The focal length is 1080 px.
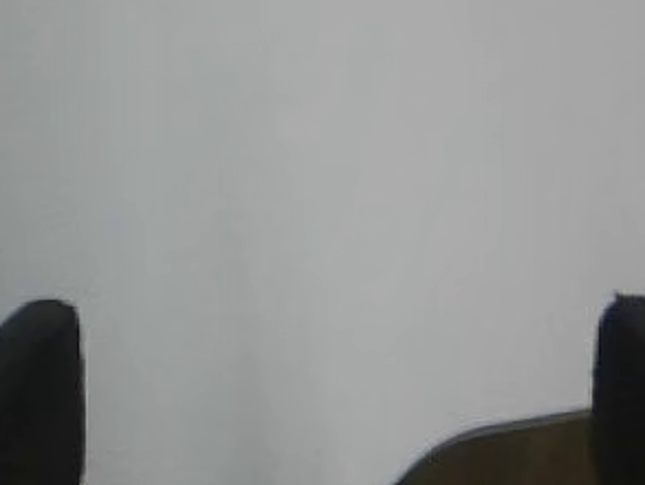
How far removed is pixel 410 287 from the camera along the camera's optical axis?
1.191ft

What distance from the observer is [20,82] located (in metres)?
0.387

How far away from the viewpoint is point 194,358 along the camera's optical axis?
13.93 inches

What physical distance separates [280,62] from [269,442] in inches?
5.30

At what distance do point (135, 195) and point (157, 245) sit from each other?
2.0cm

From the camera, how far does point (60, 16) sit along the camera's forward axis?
15.67 inches

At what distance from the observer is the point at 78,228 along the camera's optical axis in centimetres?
36.8

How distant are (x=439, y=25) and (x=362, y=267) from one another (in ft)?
0.330

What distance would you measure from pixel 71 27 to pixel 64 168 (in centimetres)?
5.8

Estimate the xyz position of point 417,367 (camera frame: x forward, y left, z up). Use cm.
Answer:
(35.4, -3.0, -3.9)

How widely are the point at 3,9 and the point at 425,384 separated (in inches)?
8.11

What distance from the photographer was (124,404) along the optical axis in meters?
0.348

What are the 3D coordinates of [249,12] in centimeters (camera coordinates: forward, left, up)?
(40.1, 2.7, 8.6)

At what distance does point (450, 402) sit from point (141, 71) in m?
0.159

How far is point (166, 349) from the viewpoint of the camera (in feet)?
1.162

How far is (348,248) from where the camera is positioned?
0.368 m

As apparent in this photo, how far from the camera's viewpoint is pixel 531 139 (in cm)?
38.3

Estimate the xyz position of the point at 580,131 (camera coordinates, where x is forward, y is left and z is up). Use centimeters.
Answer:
(38.5, -9.2, 4.0)
